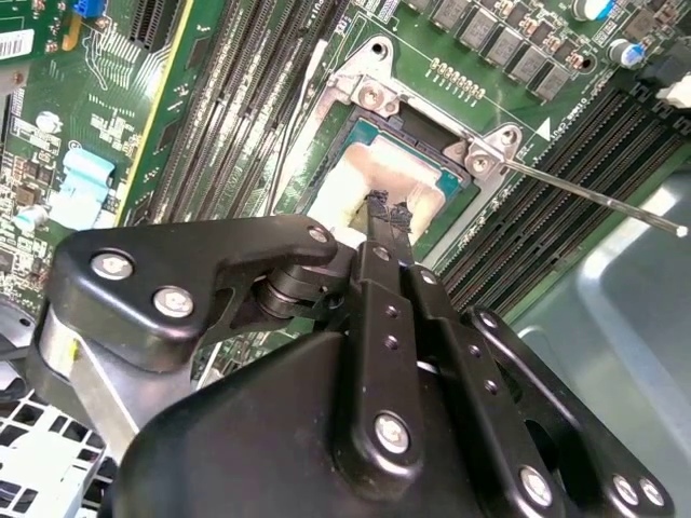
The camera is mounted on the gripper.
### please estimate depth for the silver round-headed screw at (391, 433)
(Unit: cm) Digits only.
6.2

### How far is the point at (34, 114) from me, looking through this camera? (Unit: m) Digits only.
0.157

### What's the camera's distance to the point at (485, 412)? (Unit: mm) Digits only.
76

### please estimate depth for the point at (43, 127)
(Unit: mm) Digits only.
157

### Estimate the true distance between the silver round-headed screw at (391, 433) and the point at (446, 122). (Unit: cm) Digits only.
11.5

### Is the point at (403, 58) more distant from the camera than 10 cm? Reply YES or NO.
YES.

